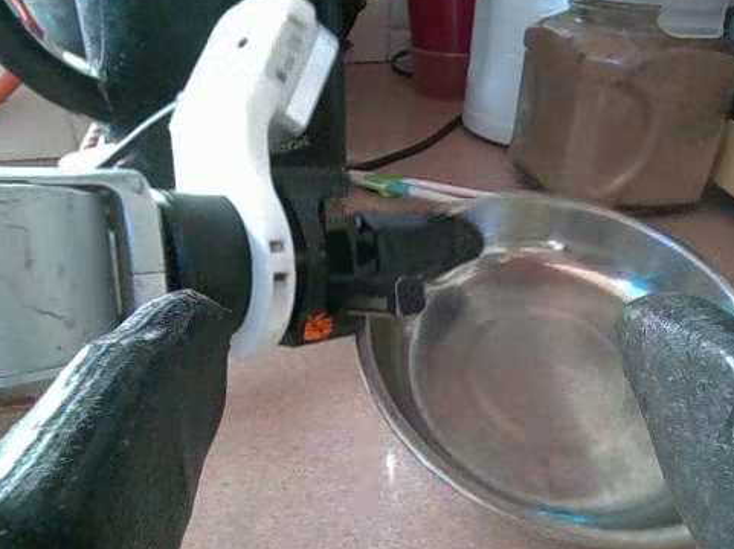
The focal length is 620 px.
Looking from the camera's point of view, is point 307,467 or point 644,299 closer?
point 644,299

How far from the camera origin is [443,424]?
23.9 cm

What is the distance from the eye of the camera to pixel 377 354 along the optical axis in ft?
0.758

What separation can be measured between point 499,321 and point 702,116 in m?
0.203

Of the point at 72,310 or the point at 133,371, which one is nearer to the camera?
the point at 133,371

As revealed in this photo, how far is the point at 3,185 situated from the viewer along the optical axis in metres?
0.136

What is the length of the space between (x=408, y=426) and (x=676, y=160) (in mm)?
275

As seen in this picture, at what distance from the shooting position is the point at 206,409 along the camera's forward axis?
0.089 m

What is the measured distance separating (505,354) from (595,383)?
0.040 metres

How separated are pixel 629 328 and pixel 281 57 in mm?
152

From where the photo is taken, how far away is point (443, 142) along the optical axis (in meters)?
0.527

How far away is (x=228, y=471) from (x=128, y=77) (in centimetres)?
23.5

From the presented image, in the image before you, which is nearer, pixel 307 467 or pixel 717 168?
pixel 307 467

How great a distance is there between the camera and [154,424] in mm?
71

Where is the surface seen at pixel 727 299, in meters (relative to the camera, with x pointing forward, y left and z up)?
(0.233, -0.144, -0.010)

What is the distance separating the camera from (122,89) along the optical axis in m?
0.353

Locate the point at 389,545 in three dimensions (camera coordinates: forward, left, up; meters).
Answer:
(0.201, -0.008, -0.091)

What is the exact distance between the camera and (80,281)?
0.484 feet

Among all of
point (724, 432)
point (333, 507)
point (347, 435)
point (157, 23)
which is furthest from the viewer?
point (157, 23)

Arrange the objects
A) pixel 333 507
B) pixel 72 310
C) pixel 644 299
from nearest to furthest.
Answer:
pixel 644 299 < pixel 72 310 < pixel 333 507

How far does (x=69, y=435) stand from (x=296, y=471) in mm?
175

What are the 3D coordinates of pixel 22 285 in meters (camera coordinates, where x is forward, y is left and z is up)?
(0.138, 0.076, -0.003)

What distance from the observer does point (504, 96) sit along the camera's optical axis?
49.0cm
